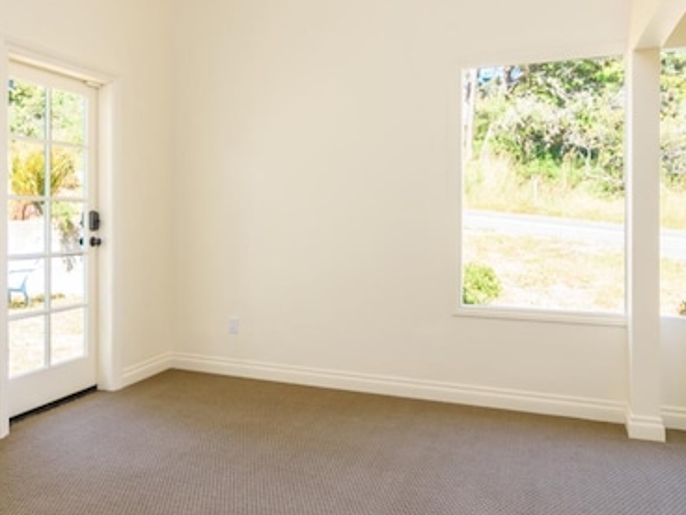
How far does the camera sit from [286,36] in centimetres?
427

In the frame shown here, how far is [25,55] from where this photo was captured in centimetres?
313

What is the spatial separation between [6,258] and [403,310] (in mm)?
2504

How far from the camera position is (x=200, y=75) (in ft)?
14.8

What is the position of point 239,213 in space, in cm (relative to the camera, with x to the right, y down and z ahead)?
(-79, -34, 448)

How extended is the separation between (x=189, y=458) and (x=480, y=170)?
2508 millimetres

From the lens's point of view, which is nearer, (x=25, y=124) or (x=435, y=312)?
(x=25, y=124)

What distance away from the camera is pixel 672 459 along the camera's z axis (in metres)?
3.36

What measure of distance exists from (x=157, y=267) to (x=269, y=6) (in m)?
2.14

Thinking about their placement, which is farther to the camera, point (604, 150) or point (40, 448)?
point (604, 150)

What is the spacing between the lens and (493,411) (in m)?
3.99

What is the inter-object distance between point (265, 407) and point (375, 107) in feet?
6.92

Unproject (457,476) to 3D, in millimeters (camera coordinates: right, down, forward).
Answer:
(506, 1000, 2979)

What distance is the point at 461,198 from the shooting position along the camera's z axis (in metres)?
4.01

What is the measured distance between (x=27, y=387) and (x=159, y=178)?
5.92ft

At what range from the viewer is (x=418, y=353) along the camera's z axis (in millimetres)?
4162

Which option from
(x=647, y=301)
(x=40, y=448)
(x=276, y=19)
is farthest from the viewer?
(x=276, y=19)

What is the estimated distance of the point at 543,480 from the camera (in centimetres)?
301

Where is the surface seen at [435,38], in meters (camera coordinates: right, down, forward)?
(0.59, -1.45, 3.98)

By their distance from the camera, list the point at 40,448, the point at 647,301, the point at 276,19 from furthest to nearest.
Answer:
the point at 276,19, the point at 647,301, the point at 40,448

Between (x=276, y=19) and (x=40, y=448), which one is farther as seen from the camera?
(x=276, y=19)

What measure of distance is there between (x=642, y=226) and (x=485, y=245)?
88 centimetres

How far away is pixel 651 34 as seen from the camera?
325cm
